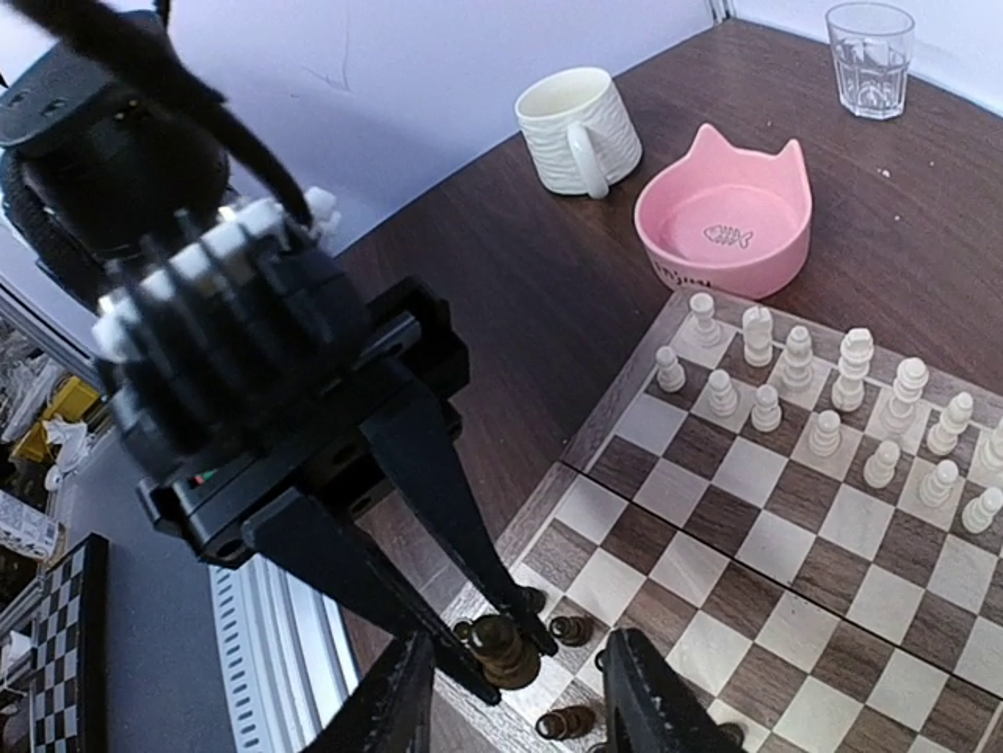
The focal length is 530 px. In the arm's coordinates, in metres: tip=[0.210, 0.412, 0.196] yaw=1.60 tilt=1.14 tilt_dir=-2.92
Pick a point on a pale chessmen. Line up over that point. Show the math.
Pale chessmen: at (942, 438)
Where the gripper would land: (665, 695)
Error right in the picture ≈ 0.161 m
Error up in the picture ≈ 0.079 m
Picture right, in the arm's axes = (cos(yaw), sin(yaw)) = (cos(1.60), sin(1.60)) = (-0.029, 1.000)
Picture up, in the arm's axes = (-sin(yaw), cos(yaw)) = (-1.000, -0.029)
Move = error right × picture right + error up × picture up = 0.161 × (-0.029, 1.000) + 0.079 × (-1.000, -0.029) = (-0.084, 0.159) m
Goal = tip + move = (0.210, 0.412) + (-0.084, 0.159) = (0.126, 0.571) m
Distance to move = √((-0.084)² + 0.159²) = 0.180 m
Lined up to begin with (within 0.02 m)? 0.180 ≥ 0.02, so no
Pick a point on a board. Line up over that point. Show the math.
Board: at (823, 607)
Where the gripper would land: (665, 695)
Error right in the picture ≈ 0.081 m
Error up in the picture ≈ 0.023 m
Picture right, in the arm's axes = (cos(yaw), sin(yaw)) = (cos(1.60), sin(1.60)) = (-0.029, 1.000)
Picture up, in the arm's axes = (-sin(yaw), cos(yaw)) = (-1.000, -0.029)
Move = error right × picture right + error up × picture up = 0.081 × (-0.029, 1.000) + 0.023 × (-1.000, -0.029) = (-0.025, 0.080) m
Goal = tip + move = (0.210, 0.412) + (-0.025, 0.080) = (0.185, 0.492) m
Distance to move = √((-0.025)² + 0.080²) = 0.084 m
Lined up to begin with (within 0.02 m)? 0.084 ≥ 0.02, so no
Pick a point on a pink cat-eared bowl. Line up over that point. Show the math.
Pink cat-eared bowl: at (723, 220)
Where the gripper would land: (665, 695)
Error right in the picture ≈ 0.104 m
Error up in the picture ≈ 0.300 m
Picture right, in the arm's axes = (cos(yaw), sin(yaw)) = (cos(1.60), sin(1.60)) = (-0.029, 1.000)
Picture up, in the arm's axes = (-sin(yaw), cos(yaw)) = (-1.000, -0.029)
Move = error right × picture right + error up × picture up = 0.104 × (-0.029, 1.000) + 0.300 × (-1.000, -0.029) = (-0.303, 0.095) m
Goal = tip + move = (0.210, 0.412) + (-0.303, 0.095) = (-0.093, 0.507) m
Distance to move = √((-0.303)² + 0.095²) = 0.318 m
Lined up to begin with (within 0.02 m)? 0.318 ≥ 0.02, so no
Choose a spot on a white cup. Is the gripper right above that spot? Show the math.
White cup: at (583, 141)
Where the gripper would land: (665, 695)
Error right in the picture ≈ 0.022 m, after correcting for the viewing angle (in raw pixels, the point is left of the landing spot)
Error up in the picture ≈ 0.372 m
Picture right, in the arm's axes = (cos(yaw), sin(yaw)) = (cos(1.60), sin(1.60)) = (-0.029, 1.000)
Picture up, in the arm's axes = (-sin(yaw), cos(yaw)) = (-1.000, -0.029)
Move = error right × picture right + error up × picture up = 0.022 × (-0.029, 1.000) + 0.372 × (-1.000, -0.029) = (-0.373, 0.011) m
Goal = tip + move = (0.210, 0.412) + (-0.373, 0.011) = (-0.163, 0.423) m
Distance to move = √((-0.373)² + 0.011²) = 0.373 m
Lined up (within 0.02 m)? 0.373 ≥ 0.02, so no
